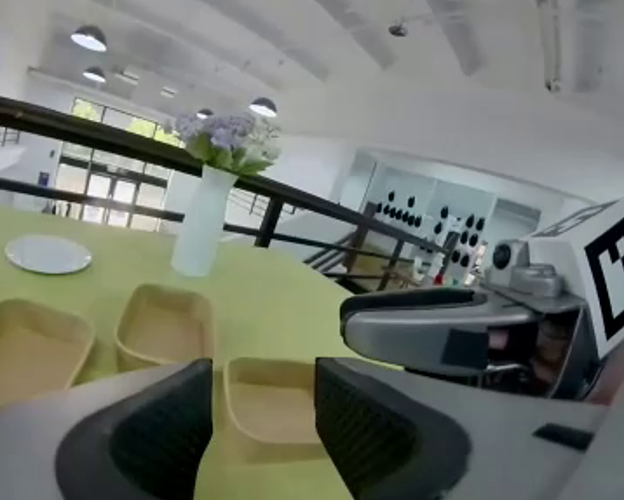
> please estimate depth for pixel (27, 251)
Looks like 28.4 cm.
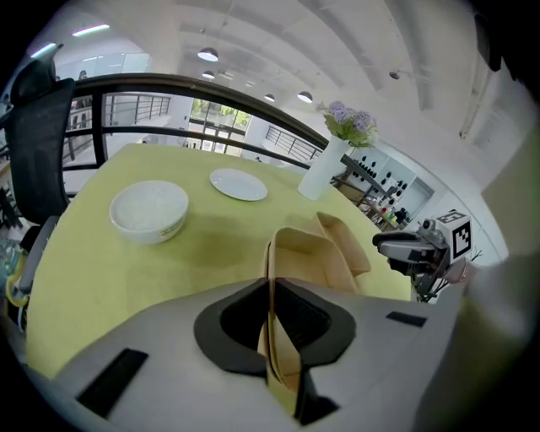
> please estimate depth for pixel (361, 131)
Looks like 27.7 cm.
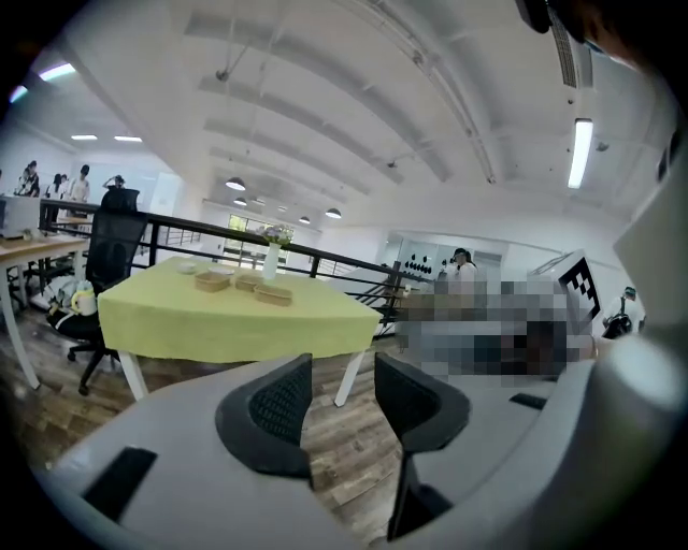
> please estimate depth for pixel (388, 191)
Looks like 493.5 cm.
